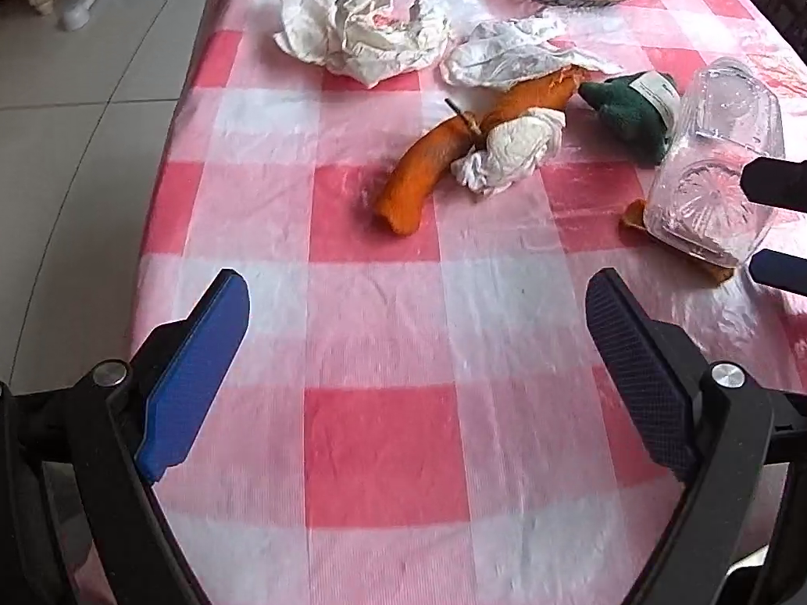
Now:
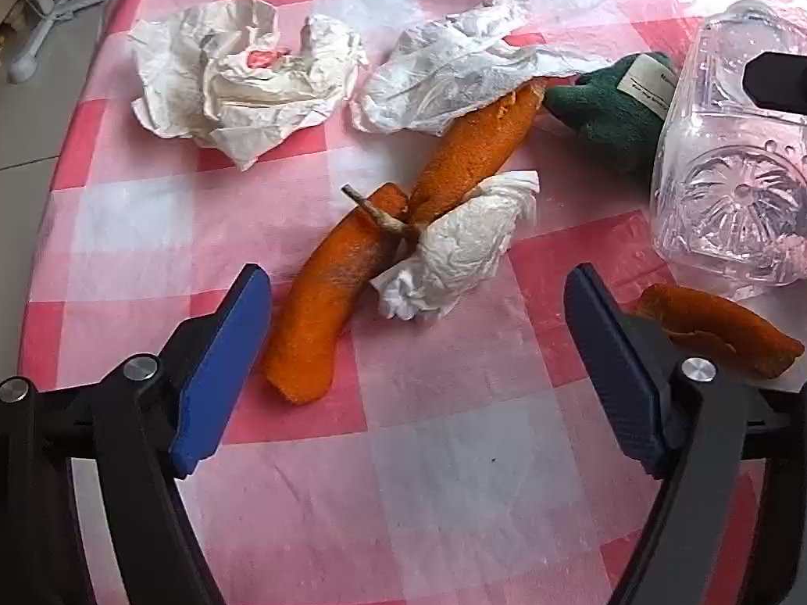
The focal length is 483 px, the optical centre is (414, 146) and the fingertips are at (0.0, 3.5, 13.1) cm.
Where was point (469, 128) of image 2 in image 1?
[527, 89]
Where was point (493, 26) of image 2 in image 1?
[543, 31]
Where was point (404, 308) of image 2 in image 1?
[473, 180]
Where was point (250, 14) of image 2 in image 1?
out of view
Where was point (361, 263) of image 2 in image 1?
[448, 151]
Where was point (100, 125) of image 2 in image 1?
[238, 47]
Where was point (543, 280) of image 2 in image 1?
[561, 190]
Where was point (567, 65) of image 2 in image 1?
[593, 64]
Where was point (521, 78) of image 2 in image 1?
[564, 64]
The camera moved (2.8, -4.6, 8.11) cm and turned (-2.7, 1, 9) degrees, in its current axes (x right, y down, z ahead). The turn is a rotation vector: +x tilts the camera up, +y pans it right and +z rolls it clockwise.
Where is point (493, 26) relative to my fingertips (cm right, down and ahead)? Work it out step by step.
In image 1: (543, 31)
Lens distortion: too large to triangulate
Depth ≈ 23.0 cm
Right of the camera ≈ 3.9 cm
Down from the camera ≈ -5.9 cm
From the fingertips = (right, down, depth) - fingertips = (3.9, -5.9, 23.0) - (0.0, 3.5, 13.1) = (3.9, -9.4, 9.9) cm
Is that point where the fingertips would close? no
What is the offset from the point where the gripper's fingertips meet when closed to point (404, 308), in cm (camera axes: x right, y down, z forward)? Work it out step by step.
In image 1: (473, 180)
Lens distortion: small
Corrected for the turn = (473, 180) rotated by (2.7, -1, -9) degrees = (467, 148)
Disparity in y = 148 - 308 = -160 px
Pixels from centre = 148 - 146 = 2 px
Depth = (focal length × move down - pixels from centre × move ahead) / disparity = (483 × (-4.6) - 2 × 8.11) / (-160) = (-2221.8 - 16.22) / (-160) = -2238.02 / (-160) = 14.0 cm
Right of the camera ≈ -0.3 cm
Down from the camera ≈ 4.9 cm
From the fingertips = (right, down, depth) - fingertips = (-0.3, 4.9, 14.0) - (0.0, 3.5, 13.1) = (-0.3, 1.4, 0.9) cm
Is that point where the fingertips would close? maybe
